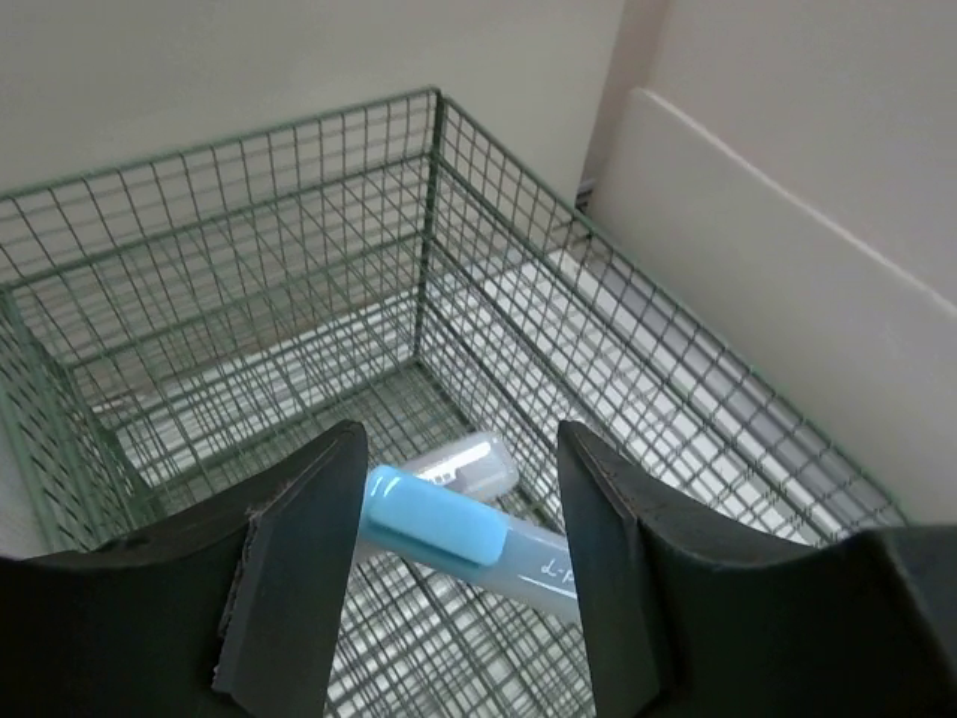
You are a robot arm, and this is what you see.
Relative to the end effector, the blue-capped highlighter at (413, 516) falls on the left.
